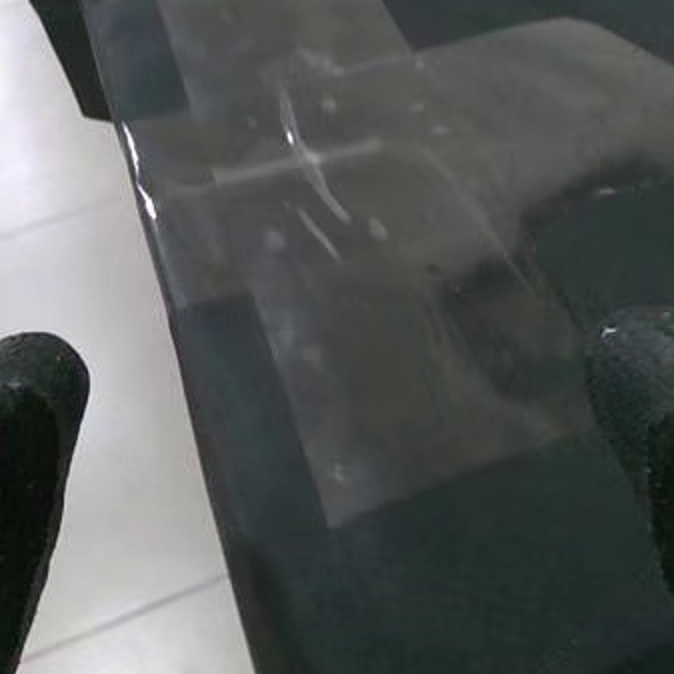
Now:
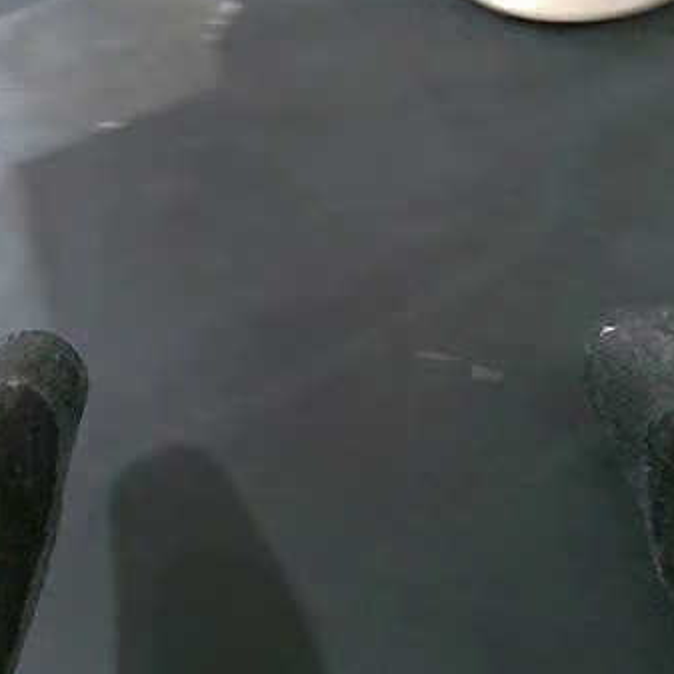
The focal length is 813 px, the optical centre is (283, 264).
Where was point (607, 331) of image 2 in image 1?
on the gripper
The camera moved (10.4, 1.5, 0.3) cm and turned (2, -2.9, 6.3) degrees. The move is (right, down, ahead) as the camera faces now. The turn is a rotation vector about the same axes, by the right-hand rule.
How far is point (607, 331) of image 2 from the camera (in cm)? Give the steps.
Match in image 1: it moves with the camera, so can't triangulate
Depth by eye ≈ 9.7 cm
